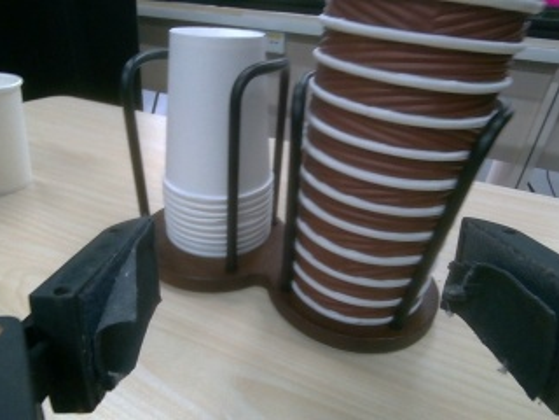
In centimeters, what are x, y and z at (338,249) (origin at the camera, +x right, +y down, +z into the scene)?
(2.9, 1.9, 18.8)

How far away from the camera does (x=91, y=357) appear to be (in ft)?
0.22

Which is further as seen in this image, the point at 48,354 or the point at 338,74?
the point at 338,74

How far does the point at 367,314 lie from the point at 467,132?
0.10 meters

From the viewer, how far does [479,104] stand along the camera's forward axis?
154mm

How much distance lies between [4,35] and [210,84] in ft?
4.41

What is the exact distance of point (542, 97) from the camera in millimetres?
1303

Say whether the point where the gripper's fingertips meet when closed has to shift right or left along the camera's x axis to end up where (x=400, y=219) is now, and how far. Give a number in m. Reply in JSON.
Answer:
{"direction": "right", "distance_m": 0.049}

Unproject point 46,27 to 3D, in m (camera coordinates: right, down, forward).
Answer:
(-0.766, -0.600, 1.218)

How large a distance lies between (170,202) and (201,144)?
0.05 meters

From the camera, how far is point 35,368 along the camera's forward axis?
6.1cm

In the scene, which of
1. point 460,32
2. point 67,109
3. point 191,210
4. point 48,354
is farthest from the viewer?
point 67,109

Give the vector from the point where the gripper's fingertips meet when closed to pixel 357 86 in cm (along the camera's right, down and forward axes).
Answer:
(2.6, -5.6, 4.2)

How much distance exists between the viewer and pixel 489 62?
0.14 metres

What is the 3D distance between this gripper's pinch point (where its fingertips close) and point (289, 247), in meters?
0.10

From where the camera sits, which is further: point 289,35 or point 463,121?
point 289,35

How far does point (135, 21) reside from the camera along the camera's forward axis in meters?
1.23

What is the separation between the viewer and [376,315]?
0.666 feet

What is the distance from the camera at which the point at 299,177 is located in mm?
192

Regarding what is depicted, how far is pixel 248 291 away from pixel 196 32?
0.16 meters

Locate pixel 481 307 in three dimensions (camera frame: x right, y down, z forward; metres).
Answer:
(0.047, 0.023, 0.090)

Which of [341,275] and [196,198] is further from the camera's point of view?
[196,198]

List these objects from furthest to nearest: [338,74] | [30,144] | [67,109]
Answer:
[67,109]
[30,144]
[338,74]

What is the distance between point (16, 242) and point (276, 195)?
19.1 centimetres

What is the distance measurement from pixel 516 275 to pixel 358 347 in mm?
137

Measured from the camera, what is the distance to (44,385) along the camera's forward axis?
0.07 metres

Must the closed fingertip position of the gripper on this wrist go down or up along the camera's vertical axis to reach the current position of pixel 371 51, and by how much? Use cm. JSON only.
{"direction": "up", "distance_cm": 6.7}
